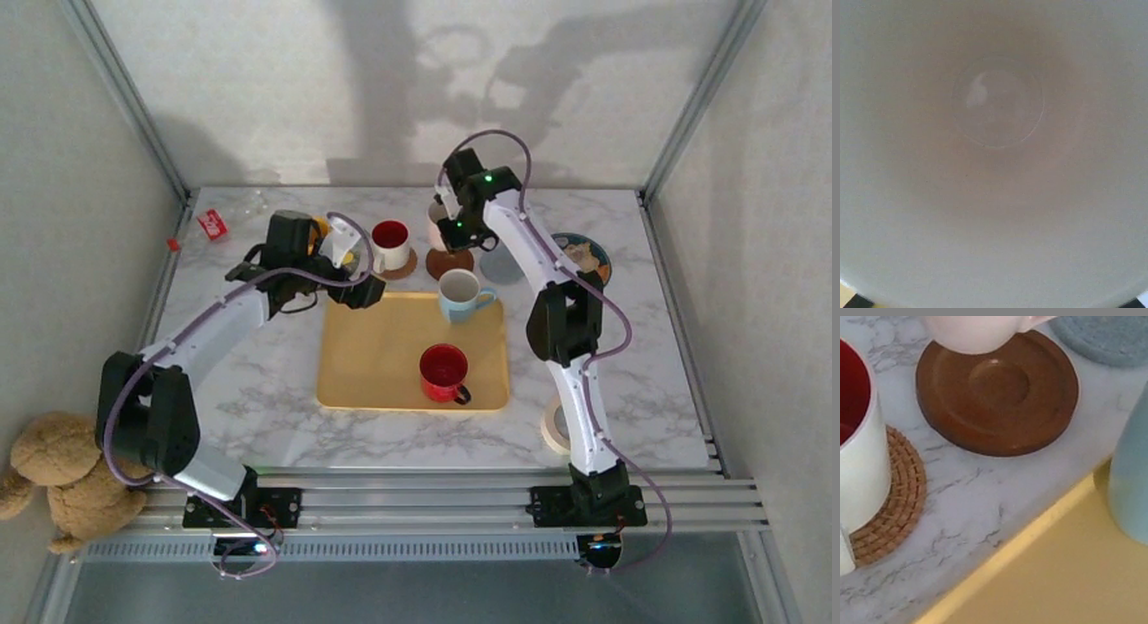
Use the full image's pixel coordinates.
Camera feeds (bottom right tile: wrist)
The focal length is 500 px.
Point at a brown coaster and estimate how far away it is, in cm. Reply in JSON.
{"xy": [998, 389], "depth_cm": 33.5}
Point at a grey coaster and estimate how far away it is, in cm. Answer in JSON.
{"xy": [1120, 329], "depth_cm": 37.8}
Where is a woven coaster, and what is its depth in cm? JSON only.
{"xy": [895, 507], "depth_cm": 29.1}
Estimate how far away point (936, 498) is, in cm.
30.4
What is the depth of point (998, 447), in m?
0.316
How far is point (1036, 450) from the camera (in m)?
0.327
